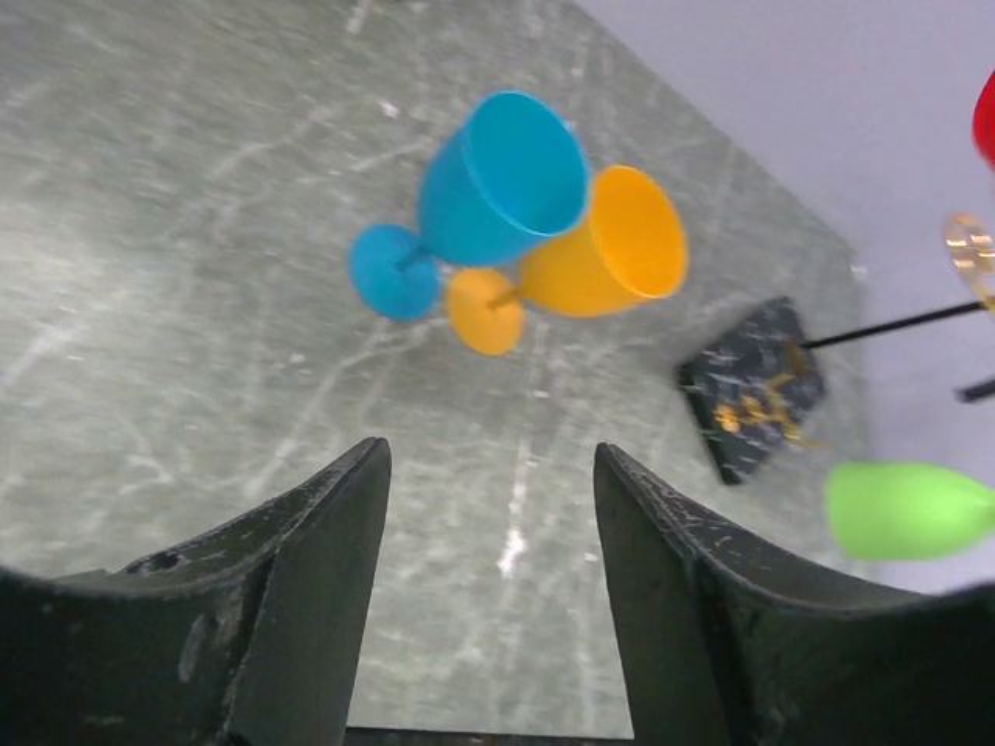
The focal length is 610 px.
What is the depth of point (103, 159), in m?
0.350
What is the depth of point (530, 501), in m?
0.481
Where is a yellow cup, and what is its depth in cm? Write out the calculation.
Location: (576, 263)
Endpoints: (564, 315), (667, 198)
Size in the image = √((667 - 564)² + (315 - 198)²) = 156 px
True size ≈ 9.9 cm
Depth = focal length × true size / size in the image = 610 × 9.9 / 156 = 38.7 cm
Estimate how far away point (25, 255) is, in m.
0.318
